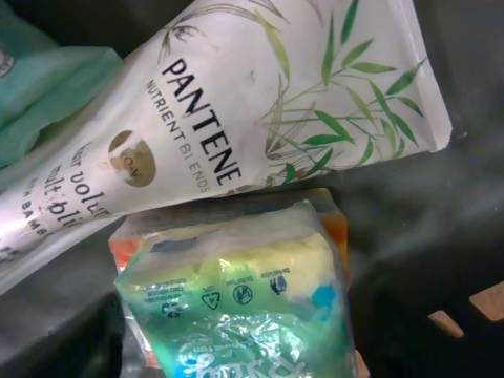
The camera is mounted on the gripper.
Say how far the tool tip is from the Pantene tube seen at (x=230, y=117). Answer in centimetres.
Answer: 5.4 centimetres
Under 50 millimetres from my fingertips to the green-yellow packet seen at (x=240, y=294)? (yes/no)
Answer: yes
